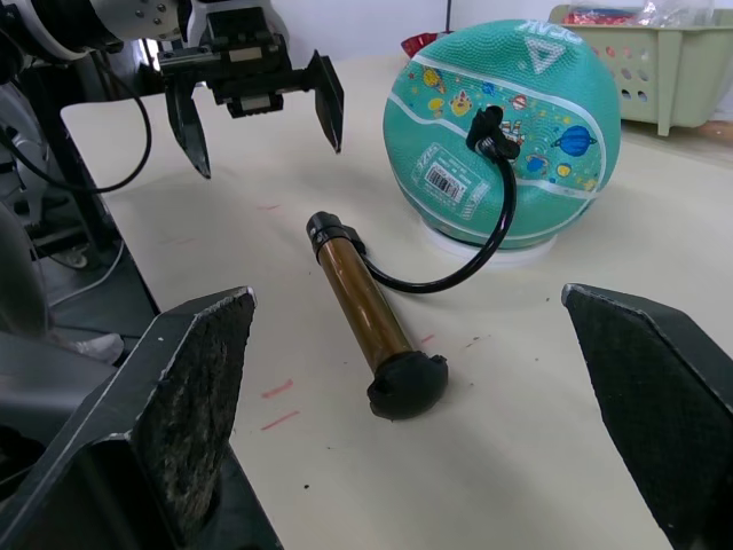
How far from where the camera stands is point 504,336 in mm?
287

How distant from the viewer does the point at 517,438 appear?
22.7cm

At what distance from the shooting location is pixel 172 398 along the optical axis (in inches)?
2.47

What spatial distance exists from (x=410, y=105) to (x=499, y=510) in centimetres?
27.8

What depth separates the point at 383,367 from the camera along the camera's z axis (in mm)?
237

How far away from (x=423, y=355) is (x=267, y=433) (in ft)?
0.302

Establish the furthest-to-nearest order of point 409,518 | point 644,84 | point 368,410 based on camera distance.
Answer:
point 644,84 > point 368,410 > point 409,518

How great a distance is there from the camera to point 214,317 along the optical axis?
79mm

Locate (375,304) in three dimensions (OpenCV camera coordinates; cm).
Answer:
(0.4, 2.0, 27.6)

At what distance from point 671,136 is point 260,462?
0.597 meters

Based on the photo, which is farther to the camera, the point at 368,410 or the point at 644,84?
the point at 644,84

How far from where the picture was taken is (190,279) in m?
0.346

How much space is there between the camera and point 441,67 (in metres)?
0.342

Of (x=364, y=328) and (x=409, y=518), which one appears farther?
(x=364, y=328)

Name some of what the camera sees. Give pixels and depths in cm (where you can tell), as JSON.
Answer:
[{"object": "hand pump", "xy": [369, 316], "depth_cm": 26.8}, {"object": "needle fitting", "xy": [488, 127]}]

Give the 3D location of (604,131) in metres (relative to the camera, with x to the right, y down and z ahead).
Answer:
(0.154, -0.091, 0.289)

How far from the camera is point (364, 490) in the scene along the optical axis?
0.209m

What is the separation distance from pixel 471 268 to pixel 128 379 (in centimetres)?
24.3
